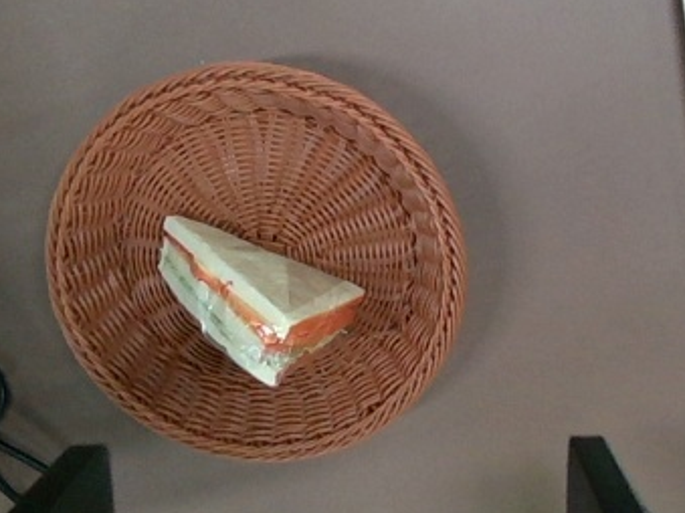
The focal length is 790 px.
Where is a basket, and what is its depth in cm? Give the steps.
Position in the image: (267, 152)
Edge pixels: (47, 261), (463, 261)
Apparent span = 463 - 47 = 416 px
True span ~ 29.0 cm
Depth = focal length * true span / apparent span = 790 * 29.0 / 416 = 55.1 cm
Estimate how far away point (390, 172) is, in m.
0.559
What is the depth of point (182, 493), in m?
0.649
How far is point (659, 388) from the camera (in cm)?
63.5
